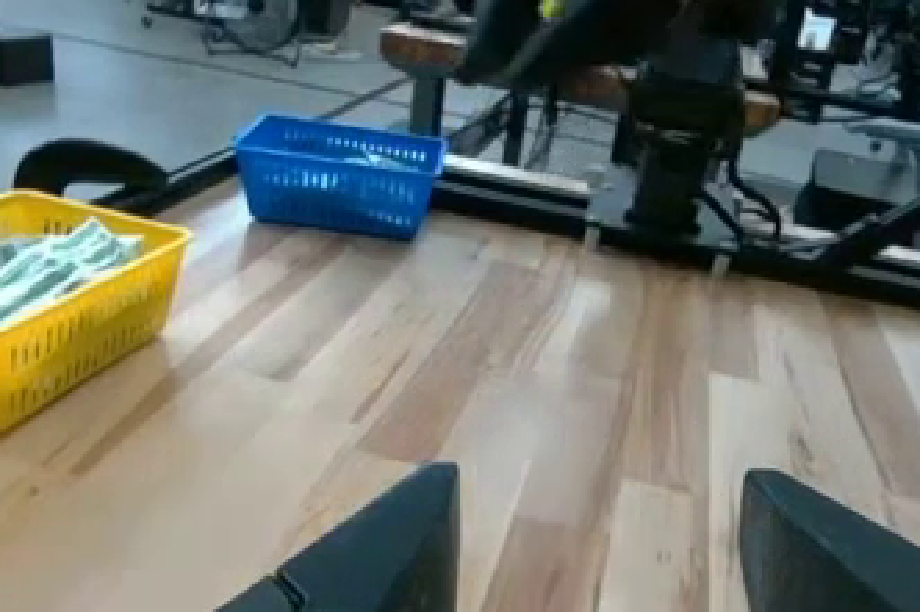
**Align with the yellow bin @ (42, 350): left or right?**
Left.

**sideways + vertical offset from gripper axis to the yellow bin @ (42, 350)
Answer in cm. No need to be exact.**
23 centimeters left, then 7 centimeters down.

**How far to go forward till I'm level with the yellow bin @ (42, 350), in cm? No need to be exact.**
28 centimeters.

